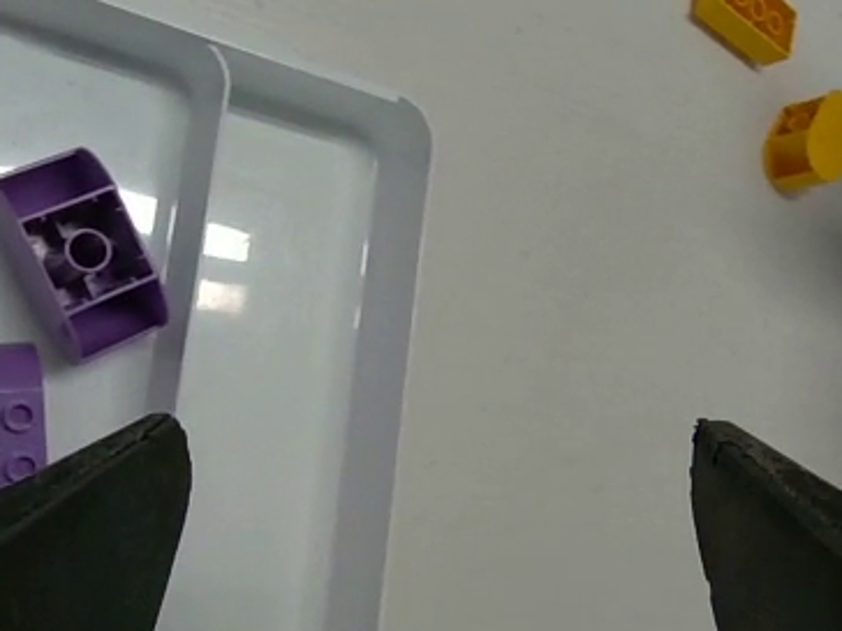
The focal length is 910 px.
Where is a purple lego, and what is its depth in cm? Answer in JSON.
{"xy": [61, 223], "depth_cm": 27.7}
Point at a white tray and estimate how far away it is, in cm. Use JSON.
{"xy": [271, 176], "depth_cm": 35.9}
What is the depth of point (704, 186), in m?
0.510
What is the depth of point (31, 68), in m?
0.307
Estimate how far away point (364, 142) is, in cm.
38.1
